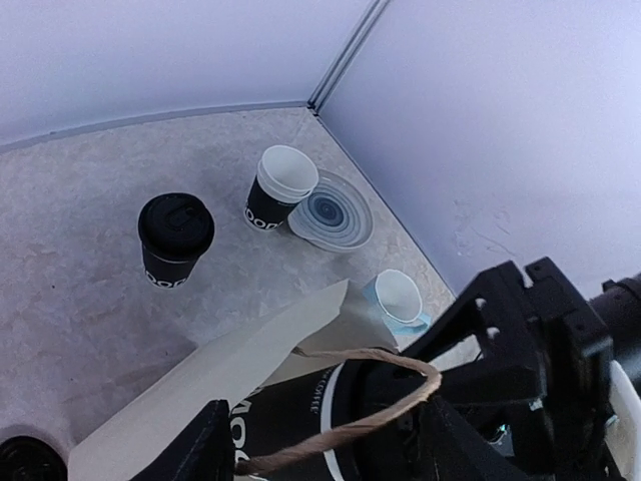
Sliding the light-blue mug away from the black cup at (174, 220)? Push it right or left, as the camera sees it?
Right

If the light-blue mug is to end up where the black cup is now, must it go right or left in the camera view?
Left

